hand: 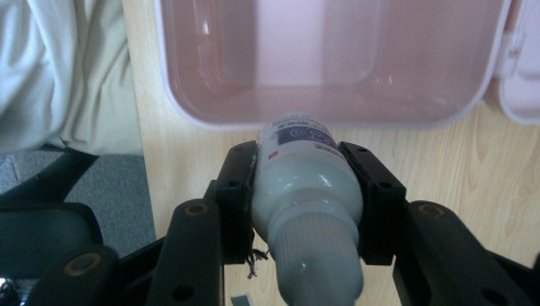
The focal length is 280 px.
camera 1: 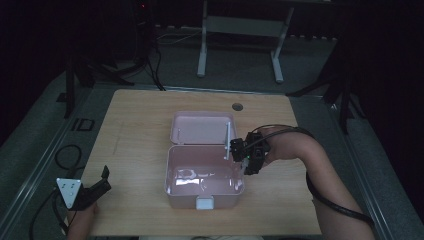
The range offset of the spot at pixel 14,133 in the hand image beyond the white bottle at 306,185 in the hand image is 22 centimeters.
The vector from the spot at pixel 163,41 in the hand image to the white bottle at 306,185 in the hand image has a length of 10 centimeters.
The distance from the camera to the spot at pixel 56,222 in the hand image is 30 centimeters.
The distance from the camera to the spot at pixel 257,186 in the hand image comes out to 8 centimeters.
